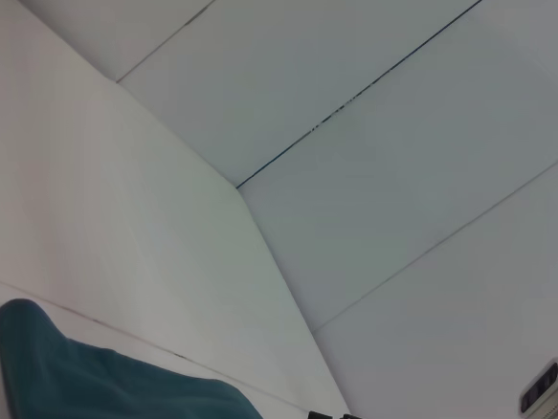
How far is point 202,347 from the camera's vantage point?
0.621 m

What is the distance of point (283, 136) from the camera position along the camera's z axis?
4.046 feet

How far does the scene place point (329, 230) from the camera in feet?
3.758

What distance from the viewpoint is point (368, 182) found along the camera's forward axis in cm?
114.4

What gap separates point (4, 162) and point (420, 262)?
0.721 metres

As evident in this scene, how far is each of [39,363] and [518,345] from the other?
73.6 centimetres

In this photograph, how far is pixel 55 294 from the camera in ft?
1.499

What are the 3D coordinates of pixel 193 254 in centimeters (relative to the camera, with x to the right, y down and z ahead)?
(-11.4, 6.1, 78.3)

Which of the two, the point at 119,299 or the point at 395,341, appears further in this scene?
the point at 395,341

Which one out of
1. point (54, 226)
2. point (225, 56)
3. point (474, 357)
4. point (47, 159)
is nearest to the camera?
point (54, 226)

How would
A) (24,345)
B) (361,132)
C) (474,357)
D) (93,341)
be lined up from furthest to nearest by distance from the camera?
(361,132)
(474,357)
(93,341)
(24,345)

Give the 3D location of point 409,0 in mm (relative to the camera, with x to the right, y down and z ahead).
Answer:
(244, -393, 1105)

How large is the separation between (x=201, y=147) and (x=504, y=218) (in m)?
0.582

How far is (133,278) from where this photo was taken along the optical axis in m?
0.587

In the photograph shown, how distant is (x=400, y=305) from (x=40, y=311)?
0.709 m

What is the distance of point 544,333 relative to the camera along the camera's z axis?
885mm

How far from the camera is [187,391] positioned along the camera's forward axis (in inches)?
20.82

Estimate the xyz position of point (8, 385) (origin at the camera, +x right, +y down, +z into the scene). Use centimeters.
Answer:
(-16.3, 10.6, 35.3)

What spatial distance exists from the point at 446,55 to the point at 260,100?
0.379m

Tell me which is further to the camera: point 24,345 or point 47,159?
point 47,159

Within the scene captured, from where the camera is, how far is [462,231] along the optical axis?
1014mm

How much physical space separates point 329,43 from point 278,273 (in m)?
0.449

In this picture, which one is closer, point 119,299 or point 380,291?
point 119,299
